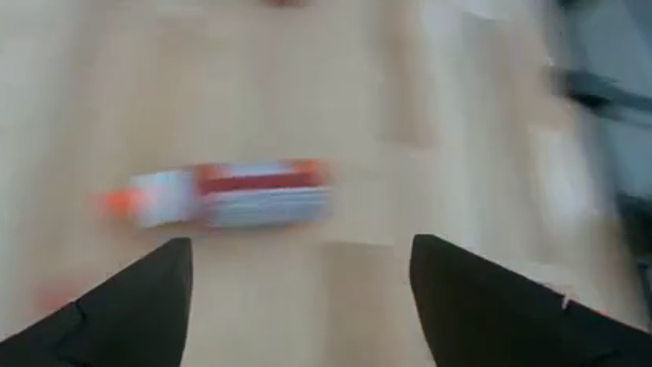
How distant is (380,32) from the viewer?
15.80 inches

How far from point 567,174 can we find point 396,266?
174 mm

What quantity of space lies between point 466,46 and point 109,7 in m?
0.278

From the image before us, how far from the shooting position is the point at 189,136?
0.993ft

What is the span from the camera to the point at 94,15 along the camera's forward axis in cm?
31.2

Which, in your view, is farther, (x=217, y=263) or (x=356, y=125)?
(x=356, y=125)

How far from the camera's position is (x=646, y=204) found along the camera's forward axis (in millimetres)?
378

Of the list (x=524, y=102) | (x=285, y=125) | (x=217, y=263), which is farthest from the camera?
(x=524, y=102)

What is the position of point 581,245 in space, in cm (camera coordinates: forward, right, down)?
(38.4, 17.7, 4.4)

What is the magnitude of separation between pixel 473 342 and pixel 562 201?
34.3 centimetres

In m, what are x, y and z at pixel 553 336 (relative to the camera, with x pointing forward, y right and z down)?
(0.068, 0.028, 0.019)

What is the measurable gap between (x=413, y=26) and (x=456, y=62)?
4.5 cm

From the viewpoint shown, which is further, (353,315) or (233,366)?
(353,315)

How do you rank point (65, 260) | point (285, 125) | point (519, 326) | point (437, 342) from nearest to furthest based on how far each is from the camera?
point (519, 326) < point (437, 342) < point (65, 260) < point (285, 125)

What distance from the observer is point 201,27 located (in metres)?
0.340

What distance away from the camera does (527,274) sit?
13.99 inches

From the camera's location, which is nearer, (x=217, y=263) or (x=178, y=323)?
(x=178, y=323)

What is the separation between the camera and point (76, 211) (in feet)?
0.850

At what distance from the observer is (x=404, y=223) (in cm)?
33.5

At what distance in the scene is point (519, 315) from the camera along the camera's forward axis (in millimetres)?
74

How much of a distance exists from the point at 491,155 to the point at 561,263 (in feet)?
0.282

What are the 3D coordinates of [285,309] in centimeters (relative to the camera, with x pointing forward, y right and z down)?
(28.3, -2.3, 6.9)

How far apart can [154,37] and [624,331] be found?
31.5 cm
